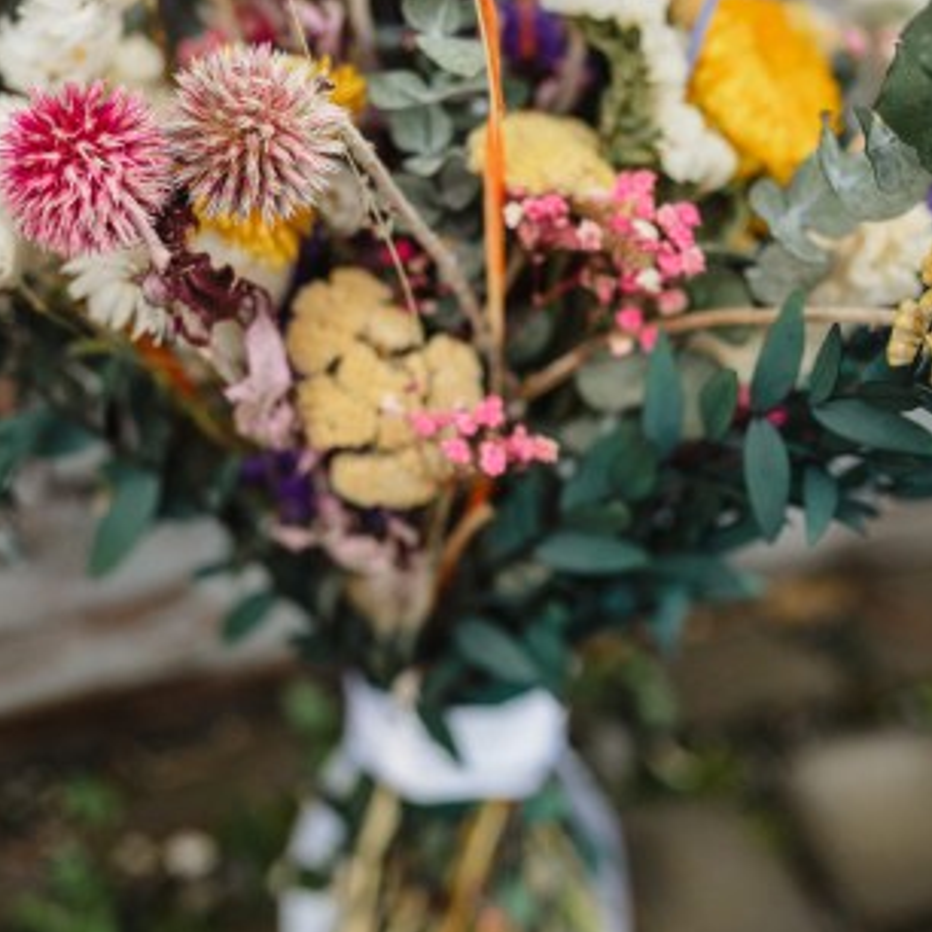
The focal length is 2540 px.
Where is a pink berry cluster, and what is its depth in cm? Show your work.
Location: (619, 251)
Endpoints: (516, 199), (686, 296)
Span in pixels = sqrt((686 - 516)**2 + (296 - 199)**2) = 196 px
Actual span ~ 4.8 cm
Distance from the camera = focal length * actual span / span in pixels = 2540 * 4.8 / 196 = 62.2 cm
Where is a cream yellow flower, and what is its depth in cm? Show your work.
Location: (376, 388)
Endpoints: (336, 269), (412, 507)
Span in pixels = sqrt((412 - 336)**2 + (507 - 269)**2) = 250 px
Actual span ~ 6.4 cm
Distance from the camera = focal length * actual span / span in pixels = 2540 * 6.4 / 250 = 65.0 cm
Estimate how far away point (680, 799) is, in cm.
106.8
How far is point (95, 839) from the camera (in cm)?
103.2
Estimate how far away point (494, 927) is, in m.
0.917
